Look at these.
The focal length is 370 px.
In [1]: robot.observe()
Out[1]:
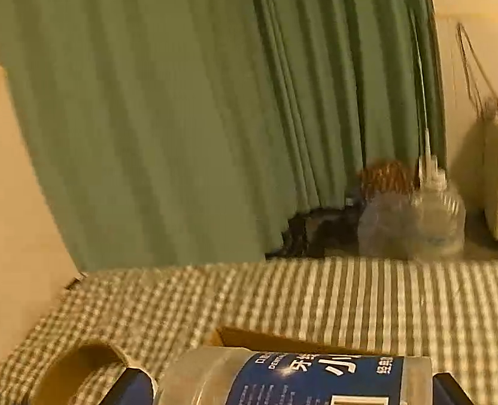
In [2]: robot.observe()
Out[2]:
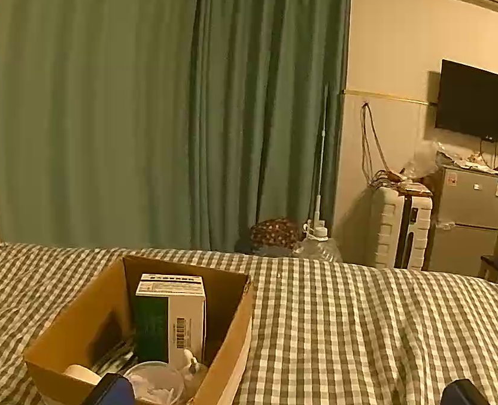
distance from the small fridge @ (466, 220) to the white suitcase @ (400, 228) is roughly 0.4 meters
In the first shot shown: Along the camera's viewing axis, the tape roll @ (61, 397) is 0.2 meters out.
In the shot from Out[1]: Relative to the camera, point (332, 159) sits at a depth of 2.2 meters.
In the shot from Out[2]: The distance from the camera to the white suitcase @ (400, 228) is 1.8 meters.
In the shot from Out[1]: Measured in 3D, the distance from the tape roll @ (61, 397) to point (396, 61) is 2.1 meters.
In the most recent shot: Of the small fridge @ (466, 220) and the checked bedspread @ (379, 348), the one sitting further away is the small fridge.
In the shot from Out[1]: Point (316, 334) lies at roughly 0.4 meters from the camera.
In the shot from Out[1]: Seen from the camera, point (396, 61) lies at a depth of 1.9 meters.
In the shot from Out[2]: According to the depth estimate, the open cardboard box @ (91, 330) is 0.4 meters from the camera.
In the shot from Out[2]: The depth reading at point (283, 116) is 2.3 meters.
